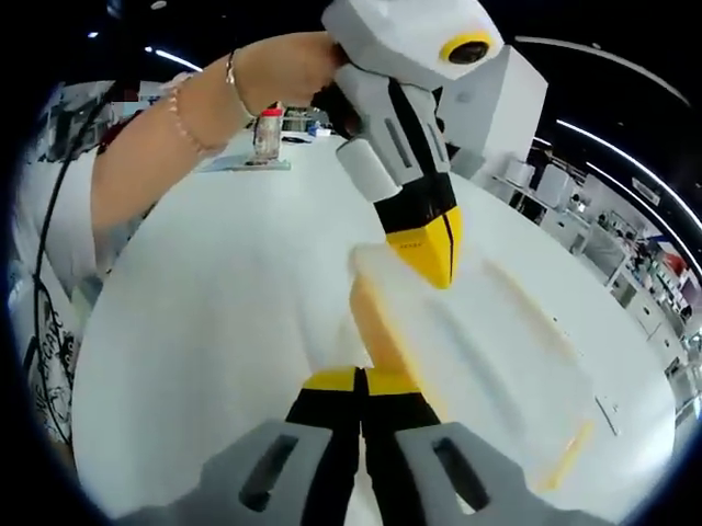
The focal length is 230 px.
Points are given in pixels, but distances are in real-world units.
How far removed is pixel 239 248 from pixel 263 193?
0.643 feet

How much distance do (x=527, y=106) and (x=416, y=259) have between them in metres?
3.790

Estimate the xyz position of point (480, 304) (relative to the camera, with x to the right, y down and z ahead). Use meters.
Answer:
(0.156, 0.049, 0.272)

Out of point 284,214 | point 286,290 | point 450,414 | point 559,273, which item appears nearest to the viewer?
point 450,414

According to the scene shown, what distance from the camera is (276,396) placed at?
14.2 centimetres

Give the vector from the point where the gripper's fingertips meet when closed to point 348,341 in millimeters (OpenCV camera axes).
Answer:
(-23, 10, 67)

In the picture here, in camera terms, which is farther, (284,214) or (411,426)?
(284,214)

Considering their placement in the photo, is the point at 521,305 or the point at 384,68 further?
the point at 521,305

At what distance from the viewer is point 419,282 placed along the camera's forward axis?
0.284 meters

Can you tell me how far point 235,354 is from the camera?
159 millimetres

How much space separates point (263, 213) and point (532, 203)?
370.2 cm

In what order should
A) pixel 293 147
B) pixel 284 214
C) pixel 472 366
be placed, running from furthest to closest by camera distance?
pixel 293 147 → pixel 284 214 → pixel 472 366

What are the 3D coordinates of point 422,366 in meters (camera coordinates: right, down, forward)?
(0.054, 0.088, 0.187)

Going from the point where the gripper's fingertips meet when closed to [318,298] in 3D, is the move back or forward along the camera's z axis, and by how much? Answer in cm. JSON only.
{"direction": "forward", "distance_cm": 10.2}

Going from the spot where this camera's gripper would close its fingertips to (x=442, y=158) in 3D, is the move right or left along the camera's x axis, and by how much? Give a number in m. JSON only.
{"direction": "right", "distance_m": 0.037}

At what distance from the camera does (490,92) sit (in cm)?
197.9

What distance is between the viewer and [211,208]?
1.102 feet

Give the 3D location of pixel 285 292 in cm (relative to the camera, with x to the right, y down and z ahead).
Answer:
(-7.7, 2.6, 22.7)

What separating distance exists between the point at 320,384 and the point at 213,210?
369mm

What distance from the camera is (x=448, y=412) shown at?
0.497 ft

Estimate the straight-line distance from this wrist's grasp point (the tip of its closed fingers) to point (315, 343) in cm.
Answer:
7.9

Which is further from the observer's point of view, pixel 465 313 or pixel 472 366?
pixel 465 313

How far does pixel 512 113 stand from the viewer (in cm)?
208.2

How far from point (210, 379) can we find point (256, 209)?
293mm

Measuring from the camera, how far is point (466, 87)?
7.533 ft

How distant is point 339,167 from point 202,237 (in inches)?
20.08

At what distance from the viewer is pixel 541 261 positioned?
1.464ft
